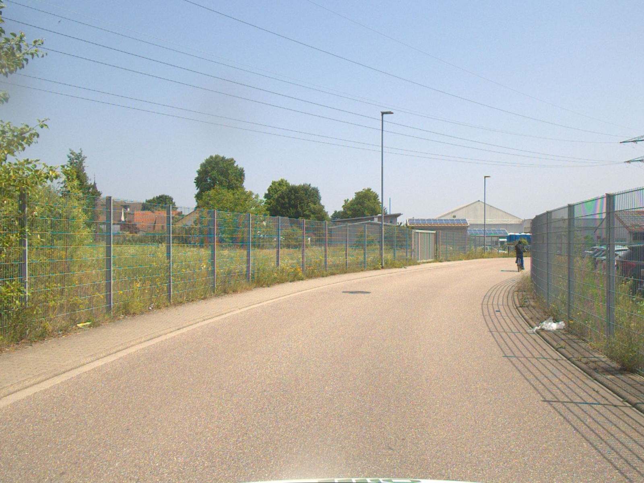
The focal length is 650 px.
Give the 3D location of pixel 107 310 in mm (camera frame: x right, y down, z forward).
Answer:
(-3778, 1167, 11524)

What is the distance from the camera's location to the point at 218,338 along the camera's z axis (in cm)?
983

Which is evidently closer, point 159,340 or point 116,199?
point 159,340

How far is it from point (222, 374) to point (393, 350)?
9.01 feet

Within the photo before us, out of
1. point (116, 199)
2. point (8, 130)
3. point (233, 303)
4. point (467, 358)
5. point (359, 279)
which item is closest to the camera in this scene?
point (467, 358)

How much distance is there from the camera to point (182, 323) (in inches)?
442

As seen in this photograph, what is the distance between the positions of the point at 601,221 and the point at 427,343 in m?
2.99

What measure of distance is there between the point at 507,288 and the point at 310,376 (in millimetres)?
15022

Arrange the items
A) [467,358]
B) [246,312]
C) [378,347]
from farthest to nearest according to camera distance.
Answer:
1. [246,312]
2. [378,347]
3. [467,358]

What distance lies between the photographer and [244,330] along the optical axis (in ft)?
35.1

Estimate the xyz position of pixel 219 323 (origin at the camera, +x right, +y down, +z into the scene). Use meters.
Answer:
(-1.81, 1.39, 11.58)

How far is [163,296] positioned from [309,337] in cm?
459

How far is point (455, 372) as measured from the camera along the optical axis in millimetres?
7508

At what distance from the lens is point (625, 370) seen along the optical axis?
7706 millimetres

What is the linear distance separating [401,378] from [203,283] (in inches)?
369

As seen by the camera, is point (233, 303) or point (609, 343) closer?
point (609, 343)

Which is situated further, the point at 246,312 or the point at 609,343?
the point at 246,312

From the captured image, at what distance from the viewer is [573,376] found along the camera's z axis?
738 cm

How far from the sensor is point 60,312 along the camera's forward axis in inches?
412

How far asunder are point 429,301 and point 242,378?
981 centimetres

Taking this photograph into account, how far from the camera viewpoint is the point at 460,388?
6889 millimetres

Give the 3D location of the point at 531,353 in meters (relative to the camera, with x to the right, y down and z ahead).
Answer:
(2.90, 1.47, 8.94)

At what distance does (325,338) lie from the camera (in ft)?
32.8
